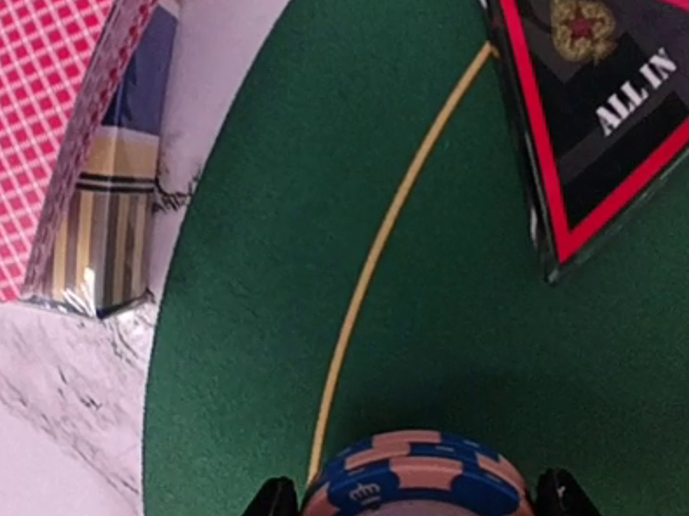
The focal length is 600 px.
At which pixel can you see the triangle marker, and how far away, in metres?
(616, 86), 0.092 metres

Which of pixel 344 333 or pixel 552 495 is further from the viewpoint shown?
pixel 344 333

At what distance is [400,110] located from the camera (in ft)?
0.35

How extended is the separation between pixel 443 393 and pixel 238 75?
73mm

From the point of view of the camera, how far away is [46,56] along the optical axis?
8.0cm

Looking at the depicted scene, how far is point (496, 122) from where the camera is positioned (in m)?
0.10

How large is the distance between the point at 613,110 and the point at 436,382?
59mm

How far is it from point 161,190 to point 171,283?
1.8 cm

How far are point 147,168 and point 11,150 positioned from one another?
0.105 ft

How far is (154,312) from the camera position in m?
0.12

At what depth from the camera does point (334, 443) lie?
0.12m

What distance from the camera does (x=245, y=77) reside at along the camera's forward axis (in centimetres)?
11.1

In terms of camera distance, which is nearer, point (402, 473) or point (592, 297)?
point (402, 473)

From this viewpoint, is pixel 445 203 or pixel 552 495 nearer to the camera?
pixel 552 495

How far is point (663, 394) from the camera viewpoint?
10.6 cm

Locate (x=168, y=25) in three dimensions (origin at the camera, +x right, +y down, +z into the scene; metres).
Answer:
(-0.035, -0.045, 0.109)

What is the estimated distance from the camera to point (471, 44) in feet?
0.34

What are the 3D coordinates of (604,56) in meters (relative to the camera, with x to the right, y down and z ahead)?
(0.044, -0.034, 0.091)
